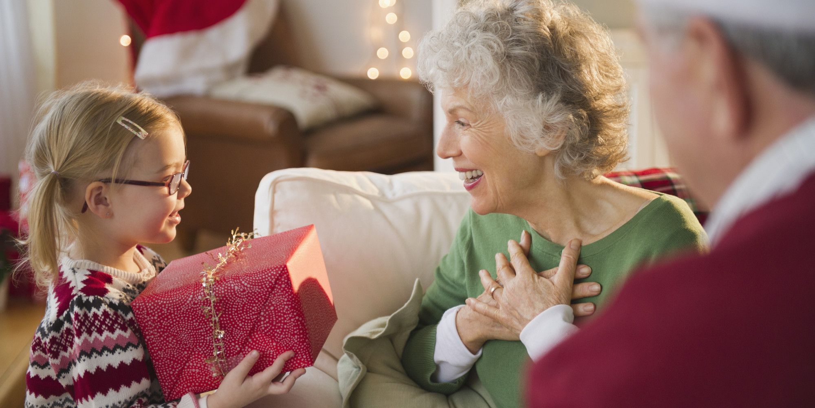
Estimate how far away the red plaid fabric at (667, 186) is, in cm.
162.0
